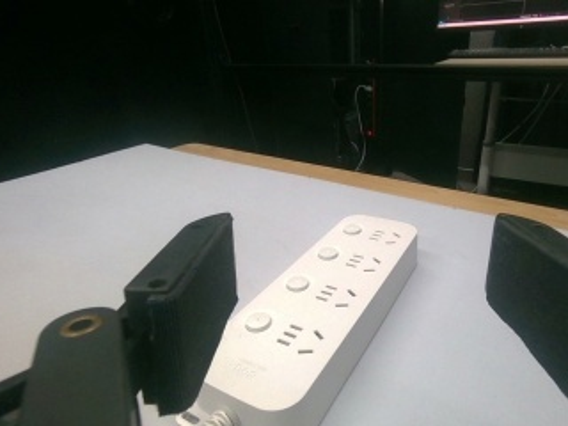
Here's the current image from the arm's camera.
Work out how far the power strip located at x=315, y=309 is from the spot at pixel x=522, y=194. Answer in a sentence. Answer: The power strip located at x=315, y=309 and the spot at pixel x=522, y=194 sit about 76.6 inches from each other.
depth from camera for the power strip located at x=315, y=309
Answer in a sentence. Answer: The power strip located at x=315, y=309 sits 9.4 inches from the camera.
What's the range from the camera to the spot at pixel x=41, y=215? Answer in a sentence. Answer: The range from the camera to the spot at pixel x=41, y=215 is 19.2 inches.
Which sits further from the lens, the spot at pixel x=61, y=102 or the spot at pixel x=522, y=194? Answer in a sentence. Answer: As for the spot at pixel x=522, y=194 and the spot at pixel x=61, y=102, the farther away is the spot at pixel x=522, y=194.
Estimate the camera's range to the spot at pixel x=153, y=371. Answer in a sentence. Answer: The spot at pixel x=153, y=371 appears at a camera distance of 2.8 inches.
